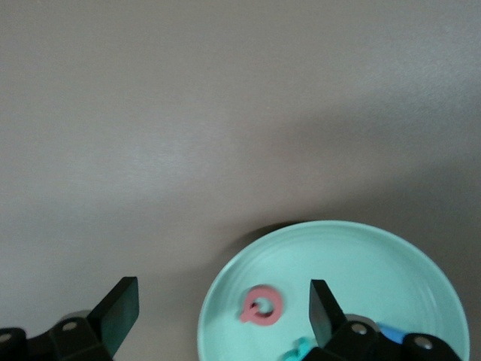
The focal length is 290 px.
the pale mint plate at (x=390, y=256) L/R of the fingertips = Right
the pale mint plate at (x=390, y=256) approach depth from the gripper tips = 0.06 metres
